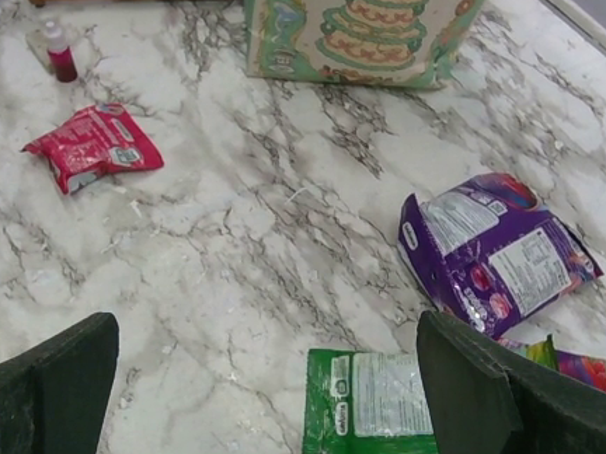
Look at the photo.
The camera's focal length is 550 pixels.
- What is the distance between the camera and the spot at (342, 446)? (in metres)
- 0.352 metres
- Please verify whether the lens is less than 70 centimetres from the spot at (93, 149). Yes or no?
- yes
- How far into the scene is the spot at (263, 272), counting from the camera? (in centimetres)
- 42.8 centimetres
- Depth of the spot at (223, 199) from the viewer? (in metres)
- 0.464 metres
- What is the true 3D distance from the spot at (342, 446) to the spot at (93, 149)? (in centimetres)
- 30.6 centimetres
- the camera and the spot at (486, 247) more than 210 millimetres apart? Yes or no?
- yes
